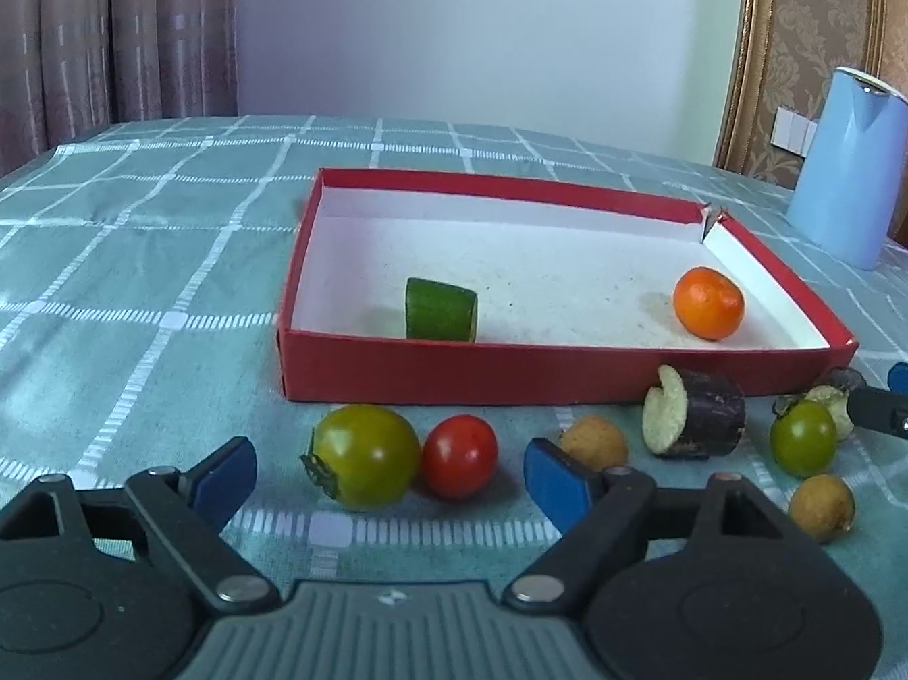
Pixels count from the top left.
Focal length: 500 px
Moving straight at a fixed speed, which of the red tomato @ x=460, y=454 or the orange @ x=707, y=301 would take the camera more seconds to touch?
the orange
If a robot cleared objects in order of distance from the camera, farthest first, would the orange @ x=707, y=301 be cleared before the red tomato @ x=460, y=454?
yes
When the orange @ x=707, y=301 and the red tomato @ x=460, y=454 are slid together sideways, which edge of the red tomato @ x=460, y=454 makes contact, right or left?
right
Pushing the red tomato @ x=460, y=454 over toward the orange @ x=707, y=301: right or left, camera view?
right
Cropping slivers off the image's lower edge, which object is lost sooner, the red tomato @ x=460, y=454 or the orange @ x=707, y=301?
the red tomato
